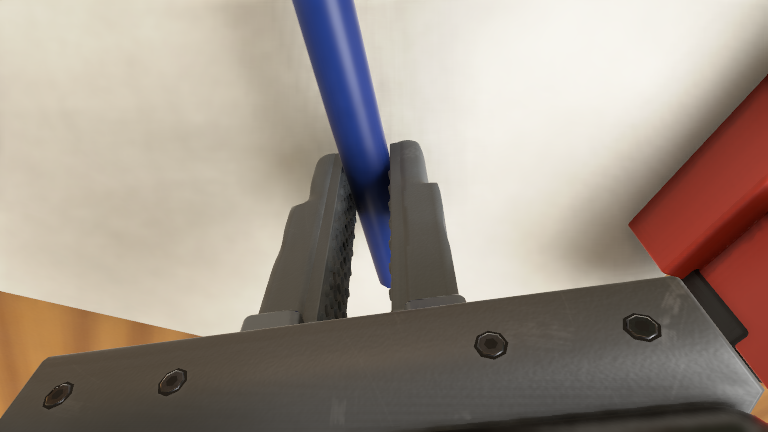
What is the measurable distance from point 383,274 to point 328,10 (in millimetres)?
95

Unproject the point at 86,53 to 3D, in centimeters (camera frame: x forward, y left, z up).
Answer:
(15.3, 10.7, 5.9)

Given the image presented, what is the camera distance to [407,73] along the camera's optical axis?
15.6cm

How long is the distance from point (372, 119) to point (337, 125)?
0.011 m

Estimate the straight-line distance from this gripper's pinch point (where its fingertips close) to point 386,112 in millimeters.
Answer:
27

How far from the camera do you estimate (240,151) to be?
176 millimetres

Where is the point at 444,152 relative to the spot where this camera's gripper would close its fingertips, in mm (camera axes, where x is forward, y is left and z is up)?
(22, -29, 10)

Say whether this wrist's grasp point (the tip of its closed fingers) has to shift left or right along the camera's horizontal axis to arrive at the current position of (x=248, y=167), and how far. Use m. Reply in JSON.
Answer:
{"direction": "left", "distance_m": 0.054}

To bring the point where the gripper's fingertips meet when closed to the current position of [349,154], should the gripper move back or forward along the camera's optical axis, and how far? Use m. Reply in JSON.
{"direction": "back", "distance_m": 0.023}

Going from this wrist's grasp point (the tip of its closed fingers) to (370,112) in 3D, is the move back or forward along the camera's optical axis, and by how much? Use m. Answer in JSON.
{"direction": "back", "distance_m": 0.029}

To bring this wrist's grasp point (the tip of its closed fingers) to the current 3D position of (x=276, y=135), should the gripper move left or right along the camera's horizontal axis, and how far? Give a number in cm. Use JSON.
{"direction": "left", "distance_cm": 4.0}

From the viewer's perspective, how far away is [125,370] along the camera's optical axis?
2.83 inches

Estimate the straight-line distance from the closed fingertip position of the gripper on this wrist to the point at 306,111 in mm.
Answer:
38

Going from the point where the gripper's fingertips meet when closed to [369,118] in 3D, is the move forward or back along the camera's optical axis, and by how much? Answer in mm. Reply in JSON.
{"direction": "back", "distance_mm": 29}

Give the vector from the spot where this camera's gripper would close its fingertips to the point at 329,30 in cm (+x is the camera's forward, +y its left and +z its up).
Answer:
(-4.5, 1.0, 3.1)

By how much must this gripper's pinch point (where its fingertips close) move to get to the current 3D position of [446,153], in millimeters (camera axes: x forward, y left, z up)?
(22, -30, 10)

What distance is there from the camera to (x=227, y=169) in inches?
7.14

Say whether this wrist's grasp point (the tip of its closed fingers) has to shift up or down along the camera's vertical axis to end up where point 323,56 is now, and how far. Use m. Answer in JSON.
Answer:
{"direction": "up", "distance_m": 0.026}

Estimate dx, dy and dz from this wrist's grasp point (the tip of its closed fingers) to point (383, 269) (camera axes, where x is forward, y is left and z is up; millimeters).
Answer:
(9, -4, -37)

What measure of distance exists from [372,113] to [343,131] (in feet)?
0.033
